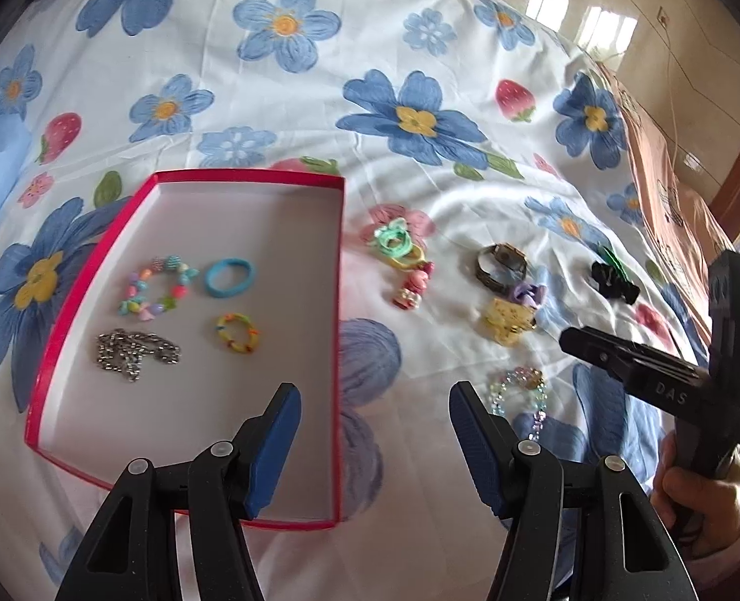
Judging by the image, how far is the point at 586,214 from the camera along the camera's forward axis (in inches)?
18.70

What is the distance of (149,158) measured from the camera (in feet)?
1.020

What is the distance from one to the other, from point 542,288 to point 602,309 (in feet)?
0.368

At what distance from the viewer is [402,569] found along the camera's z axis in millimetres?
121

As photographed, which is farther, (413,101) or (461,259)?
(413,101)

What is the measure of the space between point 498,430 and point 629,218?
80.0 cm

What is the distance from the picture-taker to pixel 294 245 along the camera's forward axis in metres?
0.254

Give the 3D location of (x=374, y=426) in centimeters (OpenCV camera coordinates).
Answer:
(0.2, 7.8, 18.0)

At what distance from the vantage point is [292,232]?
0.862 feet

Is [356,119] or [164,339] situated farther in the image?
[356,119]

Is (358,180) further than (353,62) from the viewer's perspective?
No

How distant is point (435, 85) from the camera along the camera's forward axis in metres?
0.492

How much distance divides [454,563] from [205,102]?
60.3cm

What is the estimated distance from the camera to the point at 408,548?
131 mm

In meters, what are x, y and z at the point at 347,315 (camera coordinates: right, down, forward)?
(-0.016, 0.011, 0.227)

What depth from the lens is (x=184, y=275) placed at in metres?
0.210

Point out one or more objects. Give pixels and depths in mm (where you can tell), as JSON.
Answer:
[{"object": "red-rimmed white tray", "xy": [295, 287], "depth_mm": 228}, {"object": "silver chain", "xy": [132, 352]}, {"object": "pastel bead bracelet", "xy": [155, 289]}, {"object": "blue ring band", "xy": [230, 277]}, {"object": "small multicolour bead ring", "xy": [238, 332]}]

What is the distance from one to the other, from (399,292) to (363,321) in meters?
0.043
